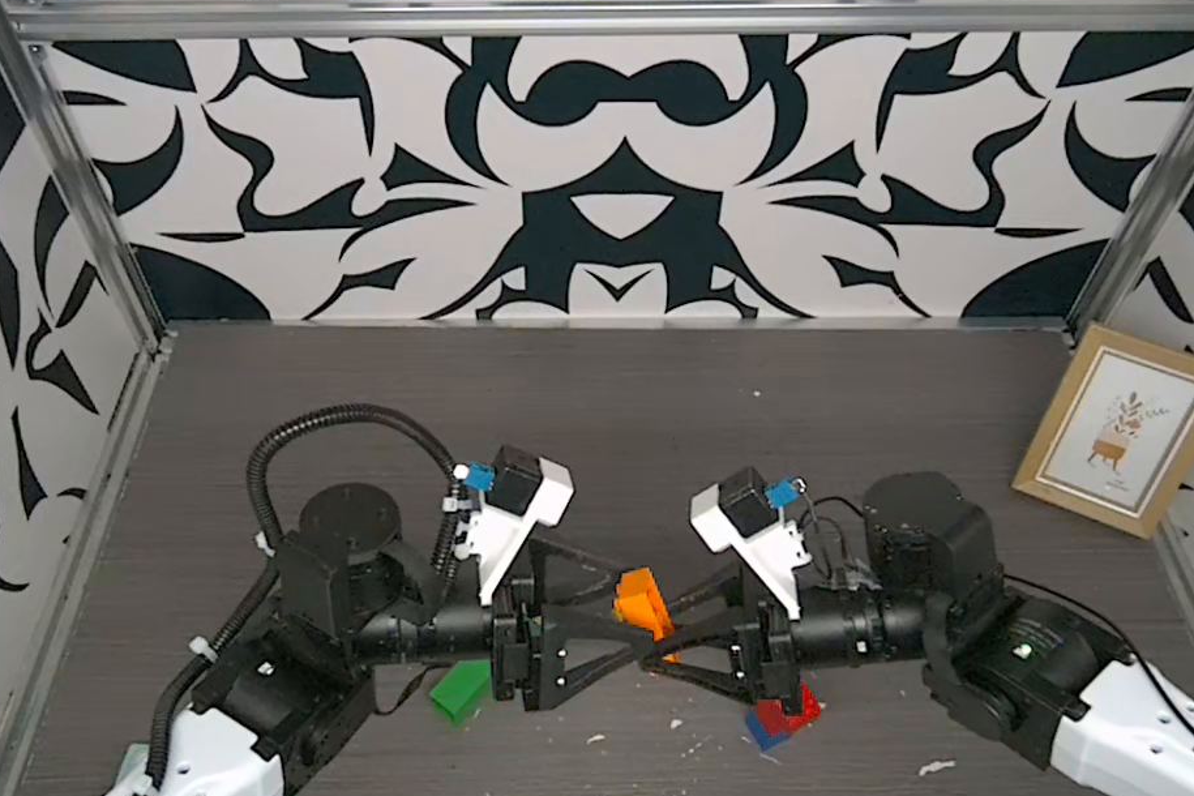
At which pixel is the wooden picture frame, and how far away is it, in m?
(1125, 424), 1.018 m
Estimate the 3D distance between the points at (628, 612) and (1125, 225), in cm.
86.4
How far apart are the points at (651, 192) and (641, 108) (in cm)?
11.7
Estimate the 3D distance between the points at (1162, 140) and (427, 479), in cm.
92.9
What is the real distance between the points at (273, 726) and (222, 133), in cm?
75.0
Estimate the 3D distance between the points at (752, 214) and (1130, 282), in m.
0.467
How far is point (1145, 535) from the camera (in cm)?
103.6
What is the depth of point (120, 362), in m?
1.251
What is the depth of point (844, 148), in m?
1.088
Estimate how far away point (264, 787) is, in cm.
52.6
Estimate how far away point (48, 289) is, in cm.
105.4
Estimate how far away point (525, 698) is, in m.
0.603
